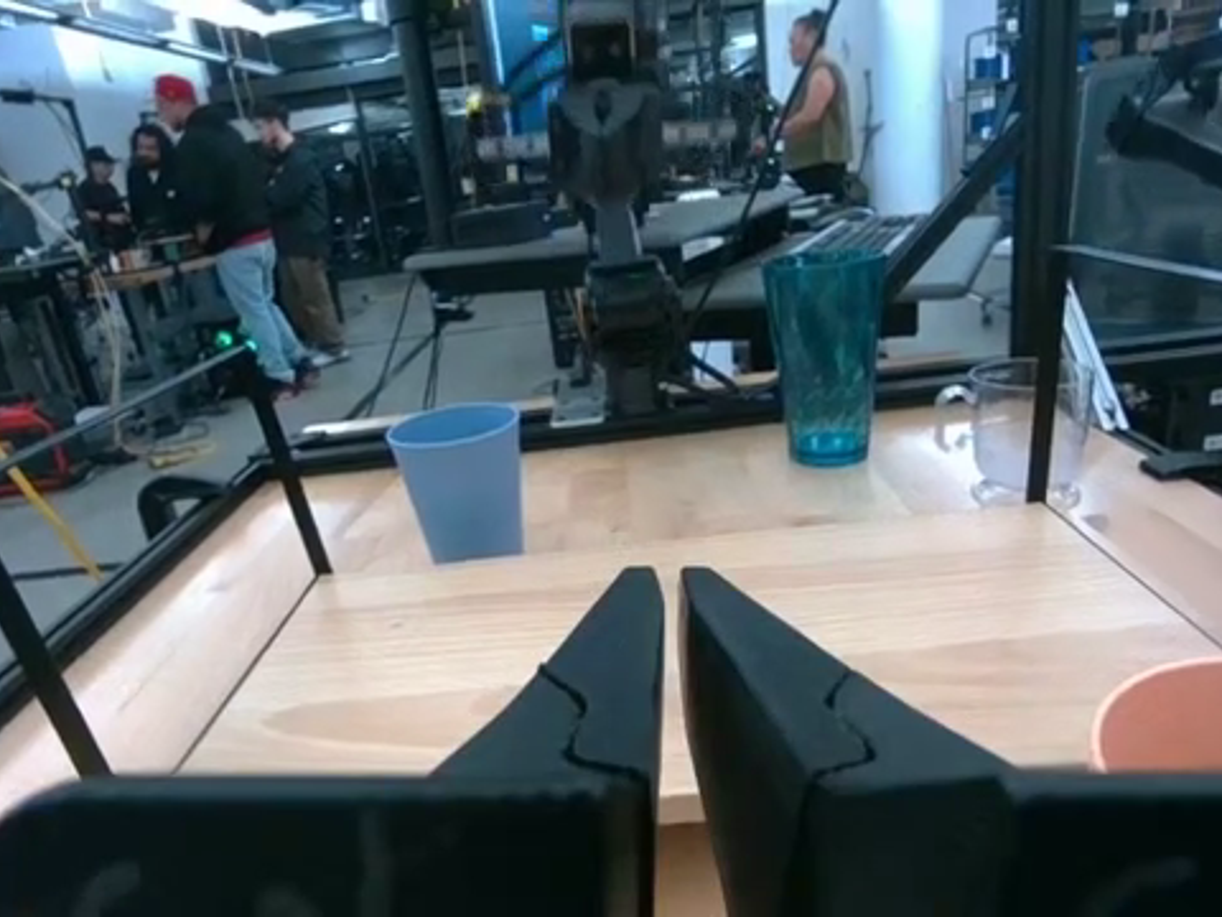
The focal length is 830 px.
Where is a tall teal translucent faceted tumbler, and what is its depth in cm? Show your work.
Position in the image: (823, 284)
Endpoints: (824, 253), (824, 464)
Size in pixels = 464 - 253 = 211 px
Real size ≈ 16.0 cm
Depth = focal length × real size / size in pixels = 830 × 16.0 / 211 = 62.9 cm
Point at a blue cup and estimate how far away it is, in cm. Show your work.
Position in the image: (454, 508)
Endpoints: (408, 486), (519, 480)
Size in pixels = √((519 - 408)² + (486 - 480)²) = 111 px
Real size ≈ 6.7 cm
Depth = focal length × real size / size in pixels = 830 × 6.7 / 111 = 50.1 cm
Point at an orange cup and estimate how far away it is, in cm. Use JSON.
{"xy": [1207, 714], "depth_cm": 17.8}
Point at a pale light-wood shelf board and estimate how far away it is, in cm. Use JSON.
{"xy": [976, 607], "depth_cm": 35.5}
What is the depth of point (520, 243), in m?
1.19
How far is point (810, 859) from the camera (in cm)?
6.0
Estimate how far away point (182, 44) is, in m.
4.04
